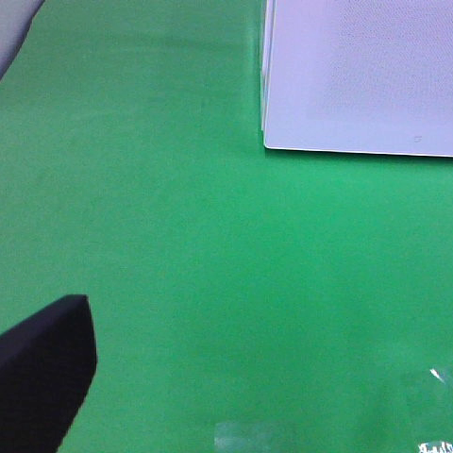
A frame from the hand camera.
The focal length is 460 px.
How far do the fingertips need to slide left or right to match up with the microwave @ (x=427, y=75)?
Right 14.3 cm
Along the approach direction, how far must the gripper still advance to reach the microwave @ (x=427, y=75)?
36.2 cm
